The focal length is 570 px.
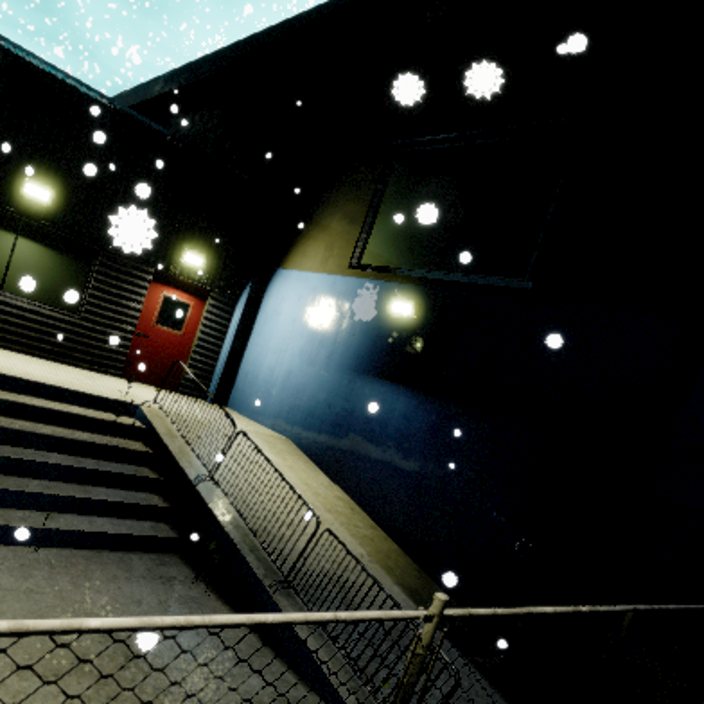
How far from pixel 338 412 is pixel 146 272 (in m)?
5.01

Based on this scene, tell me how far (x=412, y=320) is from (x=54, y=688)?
26.1 feet

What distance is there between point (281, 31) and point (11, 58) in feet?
22.5

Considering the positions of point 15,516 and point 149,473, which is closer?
point 15,516

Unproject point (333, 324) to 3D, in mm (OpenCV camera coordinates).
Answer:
(-457, -540, 11835)

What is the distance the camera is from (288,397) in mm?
12140

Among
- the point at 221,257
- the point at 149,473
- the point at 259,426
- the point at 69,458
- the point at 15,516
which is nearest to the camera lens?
the point at 15,516

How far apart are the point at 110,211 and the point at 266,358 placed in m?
4.53

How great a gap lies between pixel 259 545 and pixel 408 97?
17.8ft

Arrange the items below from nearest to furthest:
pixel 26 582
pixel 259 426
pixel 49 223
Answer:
pixel 26 582, pixel 49 223, pixel 259 426

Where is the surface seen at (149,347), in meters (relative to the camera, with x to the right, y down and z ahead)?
(-4.50, -0.10, 12.21)

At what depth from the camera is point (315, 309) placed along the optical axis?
12.3m

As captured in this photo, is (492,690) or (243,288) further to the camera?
(243,288)

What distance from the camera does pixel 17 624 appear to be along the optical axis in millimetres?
1317

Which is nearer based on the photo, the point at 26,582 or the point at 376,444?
the point at 26,582

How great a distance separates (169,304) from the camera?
12387mm

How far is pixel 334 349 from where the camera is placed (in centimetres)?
1160

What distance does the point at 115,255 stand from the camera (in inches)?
443

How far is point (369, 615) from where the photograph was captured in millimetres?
2308

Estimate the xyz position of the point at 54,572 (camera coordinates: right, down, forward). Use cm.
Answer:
(-323, 239, 567)

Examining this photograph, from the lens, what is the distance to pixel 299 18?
13.9m

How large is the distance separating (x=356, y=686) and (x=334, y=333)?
726 centimetres

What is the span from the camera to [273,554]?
7006 millimetres
